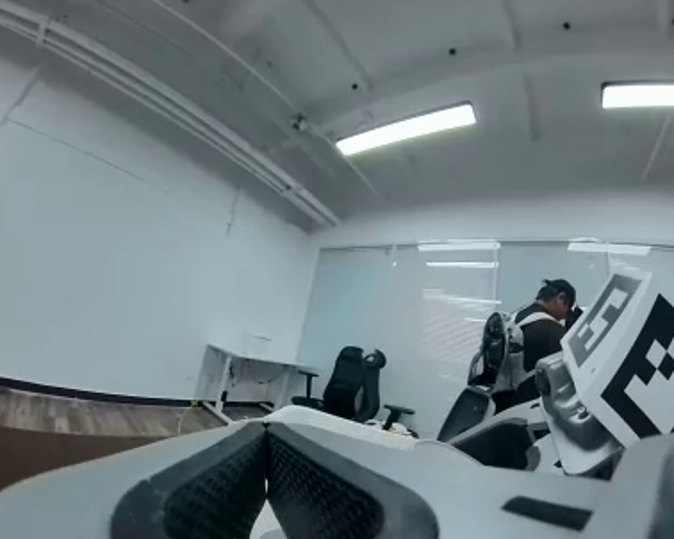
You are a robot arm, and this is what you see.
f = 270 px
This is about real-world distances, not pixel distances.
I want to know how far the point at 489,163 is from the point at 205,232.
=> Approx. 321 centimetres
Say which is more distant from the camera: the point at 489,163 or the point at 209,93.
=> The point at 489,163
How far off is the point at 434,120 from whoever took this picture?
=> Approx. 198 centimetres
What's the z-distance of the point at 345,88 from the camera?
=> Approx. 274 centimetres
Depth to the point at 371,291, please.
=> Approx. 317 centimetres
